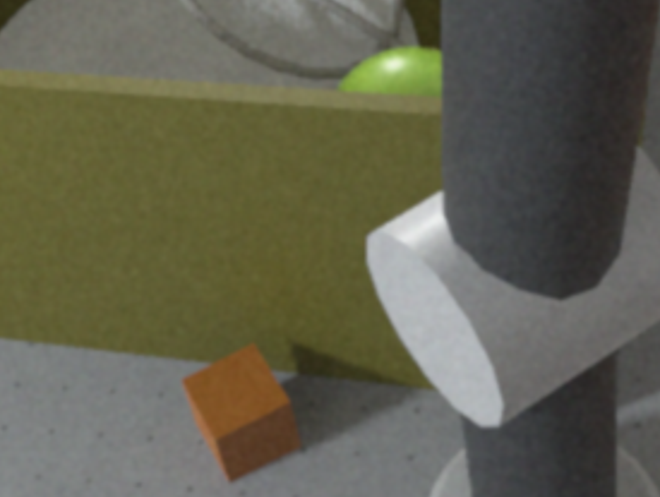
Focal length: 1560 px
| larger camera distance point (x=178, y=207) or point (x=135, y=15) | point (x=135, y=15) |
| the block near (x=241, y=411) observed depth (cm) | 62.5 |
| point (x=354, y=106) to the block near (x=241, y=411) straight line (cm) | 15.3 |
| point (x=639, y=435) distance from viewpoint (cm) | 63.6 |
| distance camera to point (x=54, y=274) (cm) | 65.5 |
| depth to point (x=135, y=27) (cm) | 81.6 |
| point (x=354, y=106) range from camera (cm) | 53.3 |
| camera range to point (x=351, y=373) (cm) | 66.4 |
